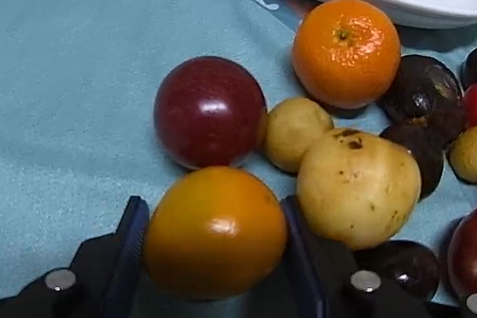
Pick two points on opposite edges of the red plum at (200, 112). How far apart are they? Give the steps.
Physical size ≈ 3.7 cm
Edge pixels: (153, 118), (266, 105)
Size in the image = √((266 − 153)² + (118 − 105)²) = 114 px
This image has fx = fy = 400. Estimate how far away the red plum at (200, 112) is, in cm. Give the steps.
Depth = focal length × physical size ÷ size in the image = 400 × 3.7 ÷ 114 = 13.0 cm
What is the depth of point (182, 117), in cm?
12.2
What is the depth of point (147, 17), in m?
0.189
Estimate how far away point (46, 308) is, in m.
0.065
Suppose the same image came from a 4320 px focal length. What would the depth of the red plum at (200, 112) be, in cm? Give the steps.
Depth = focal length × physical size ÷ size in the image = 4320 × 3.7 ÷ 114 = 140.2 cm
